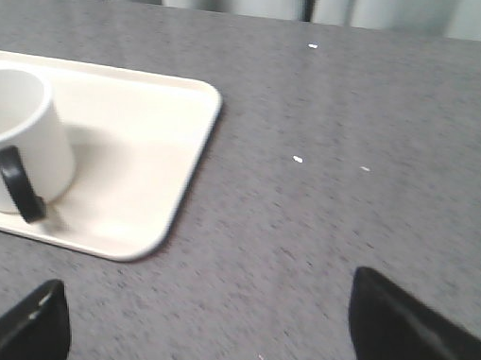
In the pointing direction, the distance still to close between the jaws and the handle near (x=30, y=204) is 21.7 centimetres.
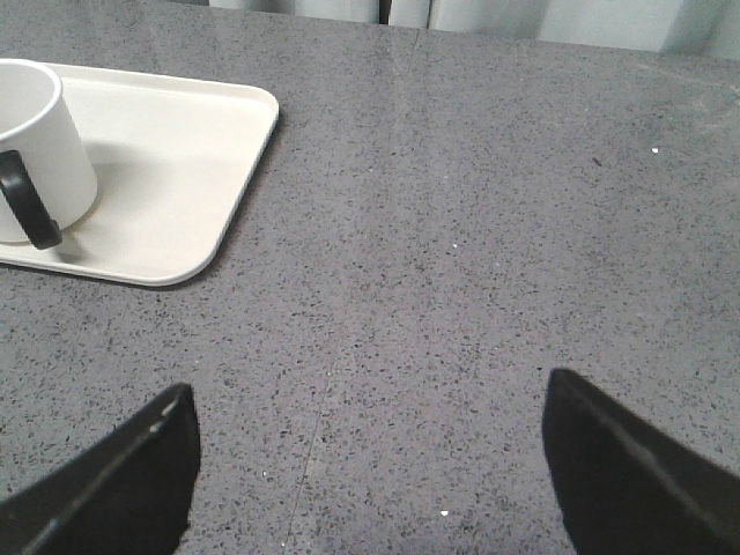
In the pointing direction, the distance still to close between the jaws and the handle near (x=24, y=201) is 22.7 centimetres.
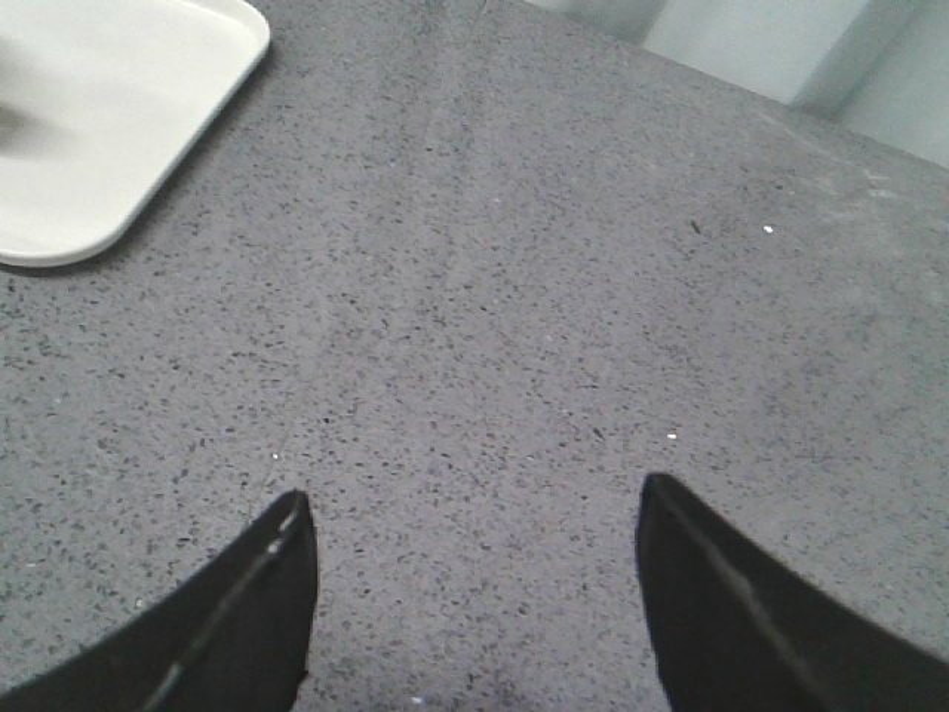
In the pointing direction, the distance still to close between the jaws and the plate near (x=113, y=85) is 29.1 centimetres.
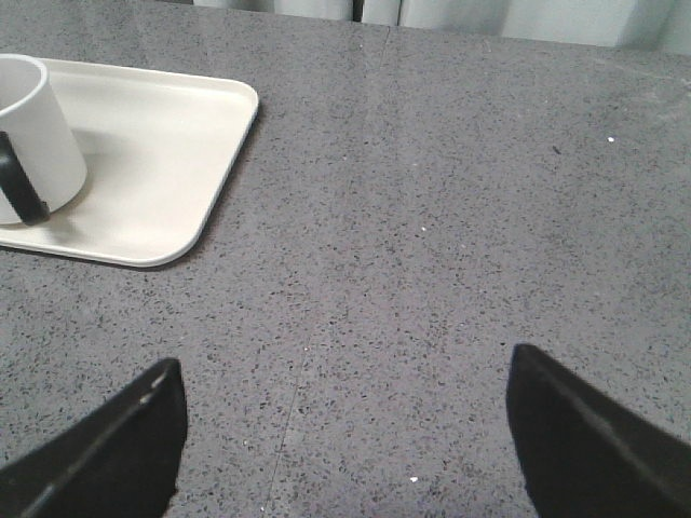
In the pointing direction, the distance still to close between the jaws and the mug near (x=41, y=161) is 26.2 centimetres.
